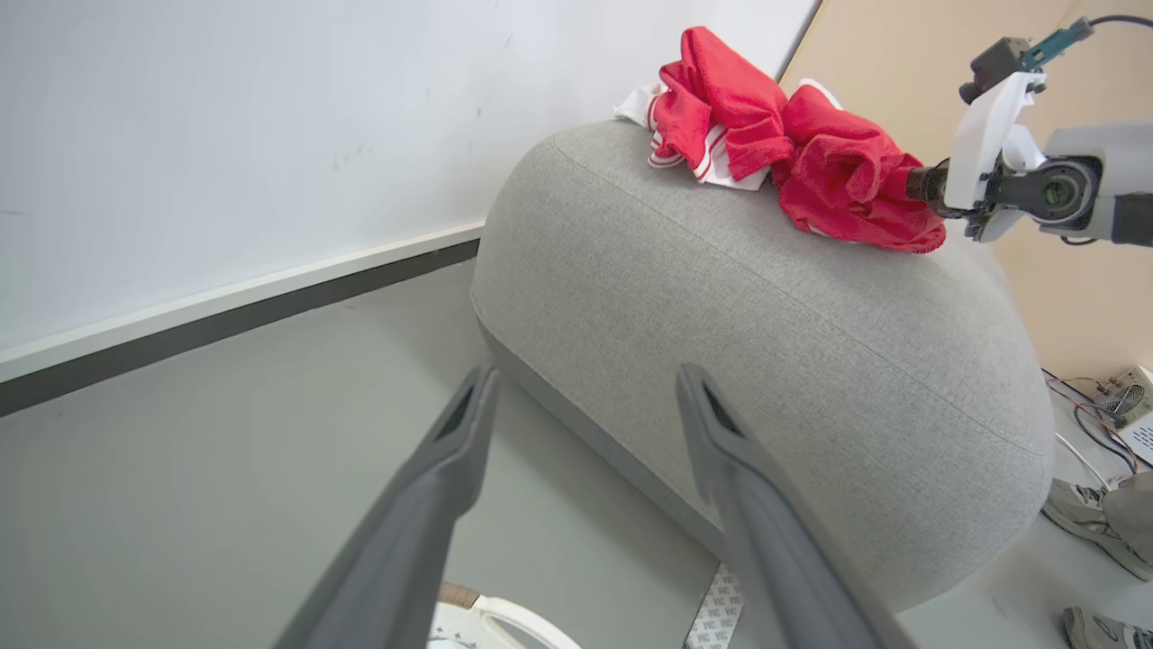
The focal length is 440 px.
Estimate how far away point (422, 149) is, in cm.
59.4
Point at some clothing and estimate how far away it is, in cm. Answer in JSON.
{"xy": [775, 145], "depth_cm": 37.7}
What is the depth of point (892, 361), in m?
0.323
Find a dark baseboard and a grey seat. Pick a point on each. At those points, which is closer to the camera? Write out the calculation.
Dark baseboard: at (227, 320), depth ≈ 51.8 cm
Grey seat: at (767, 342), depth ≈ 34.7 cm
Comparison: 34.7 < 51.8
Closer: grey seat
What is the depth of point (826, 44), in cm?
124.1
